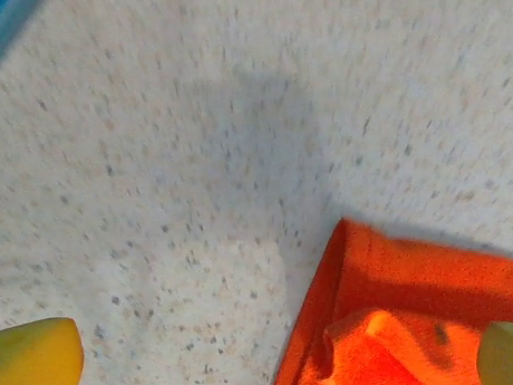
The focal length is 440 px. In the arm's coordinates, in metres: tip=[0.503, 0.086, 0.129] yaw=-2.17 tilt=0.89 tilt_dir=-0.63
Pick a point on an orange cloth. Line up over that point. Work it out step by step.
Orange cloth: pixel (377, 376)
Where the gripper would land: (270, 361)
Offset right in the picture ≈ 0.043 m
Offset up in the picture ≈ -0.006 m
Picture right, in the arm's axes = (cos(yaw), sin(yaw)) = (cos(-2.17), sin(-2.17)) = (-0.564, -0.826)
Picture up, in the arm's axes = (-sin(yaw), cos(yaw)) = (0.826, -0.564)
Move = offset right · picture right + offset up · picture up = 0.043 · (-0.564, -0.826) + (-0.006) · (0.826, -0.564) = (-0.029, -0.032) m
Target = tip + move = (0.503, 0.086) + (-0.029, -0.032) = (0.474, 0.054) m
Length of the move = √((-0.029)² + (-0.032)²) = 0.043 m
Lined up to begin with (within 0.02 m)? 0.043 ≥ 0.02, so no
